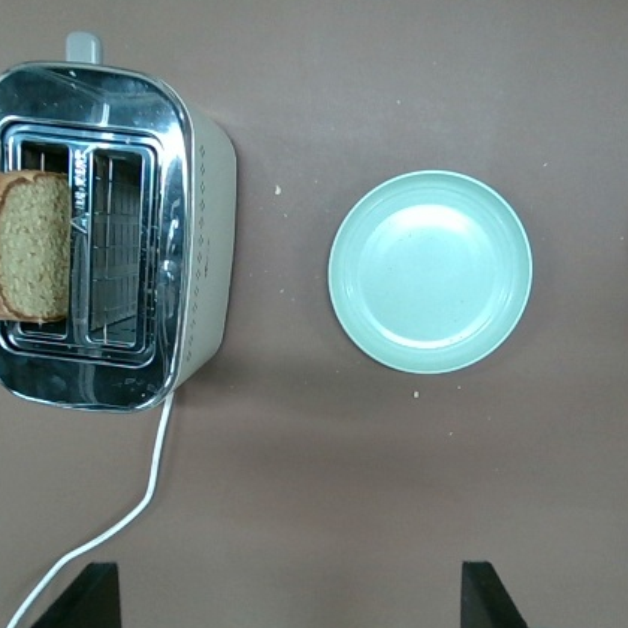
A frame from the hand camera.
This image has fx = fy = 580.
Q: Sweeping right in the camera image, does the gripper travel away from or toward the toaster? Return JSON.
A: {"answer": "away from"}
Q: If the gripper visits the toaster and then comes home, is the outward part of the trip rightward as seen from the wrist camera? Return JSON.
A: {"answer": "no"}
